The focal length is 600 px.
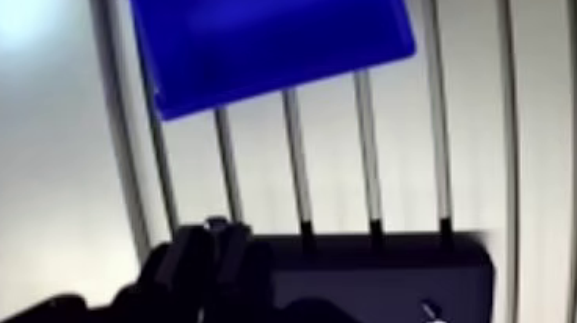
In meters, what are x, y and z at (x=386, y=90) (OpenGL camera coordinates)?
(0.066, 0.048, -0.400)

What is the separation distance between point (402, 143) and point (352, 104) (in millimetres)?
44

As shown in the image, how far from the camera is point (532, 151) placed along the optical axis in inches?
15.52

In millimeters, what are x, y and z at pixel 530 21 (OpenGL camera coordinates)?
(161, 96, -372)

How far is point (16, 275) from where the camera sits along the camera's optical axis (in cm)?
47.0

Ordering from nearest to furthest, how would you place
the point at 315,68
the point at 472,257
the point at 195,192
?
the point at 315,68
the point at 472,257
the point at 195,192

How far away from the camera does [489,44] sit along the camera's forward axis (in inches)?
14.98

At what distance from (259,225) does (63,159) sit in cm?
15.7

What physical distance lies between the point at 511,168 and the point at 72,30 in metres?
0.328

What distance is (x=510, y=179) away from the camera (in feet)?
1.334

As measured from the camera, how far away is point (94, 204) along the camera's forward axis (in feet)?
1.444

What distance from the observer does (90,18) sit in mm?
403

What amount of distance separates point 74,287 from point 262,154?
0.640 ft

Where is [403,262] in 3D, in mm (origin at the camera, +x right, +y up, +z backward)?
(81, -71, -413)

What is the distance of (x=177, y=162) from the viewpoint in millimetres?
434

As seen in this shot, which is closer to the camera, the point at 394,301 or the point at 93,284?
the point at 394,301

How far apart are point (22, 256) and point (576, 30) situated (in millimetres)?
461

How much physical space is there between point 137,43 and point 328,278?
21.8cm

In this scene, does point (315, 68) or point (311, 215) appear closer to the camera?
point (315, 68)

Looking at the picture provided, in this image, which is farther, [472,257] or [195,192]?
[195,192]

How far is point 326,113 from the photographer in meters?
0.410

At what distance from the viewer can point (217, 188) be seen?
0.435 meters

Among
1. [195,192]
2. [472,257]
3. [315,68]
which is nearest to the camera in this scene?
[315,68]
